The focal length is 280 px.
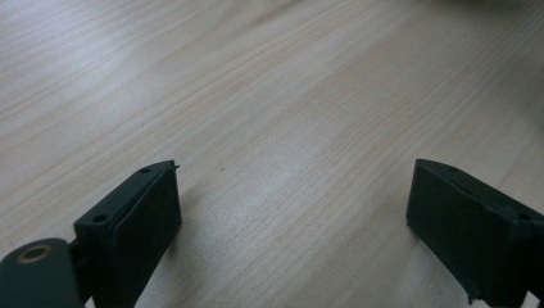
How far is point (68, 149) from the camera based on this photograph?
11.7 centimetres

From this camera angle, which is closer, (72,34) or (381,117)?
(381,117)

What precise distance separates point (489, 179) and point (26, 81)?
0.214 metres

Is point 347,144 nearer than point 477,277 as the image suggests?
No

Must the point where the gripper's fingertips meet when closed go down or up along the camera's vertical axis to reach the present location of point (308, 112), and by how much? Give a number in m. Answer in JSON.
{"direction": "up", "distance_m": 0.027}

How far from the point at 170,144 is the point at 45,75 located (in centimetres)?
7.9

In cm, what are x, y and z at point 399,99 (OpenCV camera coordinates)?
(6.0, -2.6, 13.1)

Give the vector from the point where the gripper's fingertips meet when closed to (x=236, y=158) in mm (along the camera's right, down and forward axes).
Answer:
(-24, -6, 2)

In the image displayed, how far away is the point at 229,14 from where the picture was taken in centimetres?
16.0

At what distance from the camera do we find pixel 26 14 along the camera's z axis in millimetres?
158

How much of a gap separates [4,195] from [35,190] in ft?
0.036

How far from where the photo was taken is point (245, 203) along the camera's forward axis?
0.106 m

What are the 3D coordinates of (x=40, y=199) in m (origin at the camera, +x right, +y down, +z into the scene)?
(-0.089, 0.017, 0.106)

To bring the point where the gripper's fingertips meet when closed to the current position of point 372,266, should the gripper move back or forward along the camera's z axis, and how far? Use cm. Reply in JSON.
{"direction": "back", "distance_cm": 1.8}

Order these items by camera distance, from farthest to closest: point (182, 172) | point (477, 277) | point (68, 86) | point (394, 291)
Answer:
point (68, 86) > point (182, 172) > point (394, 291) > point (477, 277)

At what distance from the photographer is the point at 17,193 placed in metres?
0.107

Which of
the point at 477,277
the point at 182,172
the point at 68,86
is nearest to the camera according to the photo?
the point at 477,277

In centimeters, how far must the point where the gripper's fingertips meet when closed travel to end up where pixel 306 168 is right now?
0.4

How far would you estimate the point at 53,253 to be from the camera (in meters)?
0.053

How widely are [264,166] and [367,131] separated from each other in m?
0.048

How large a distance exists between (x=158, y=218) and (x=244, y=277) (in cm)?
3.7

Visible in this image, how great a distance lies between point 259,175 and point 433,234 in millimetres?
62

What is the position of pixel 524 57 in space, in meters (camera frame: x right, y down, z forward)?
(0.132, -0.051, 0.145)

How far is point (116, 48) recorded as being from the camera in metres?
0.146

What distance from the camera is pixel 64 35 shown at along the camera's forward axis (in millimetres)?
150

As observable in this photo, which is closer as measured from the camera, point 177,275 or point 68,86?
point 177,275

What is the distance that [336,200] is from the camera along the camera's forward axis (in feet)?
0.351
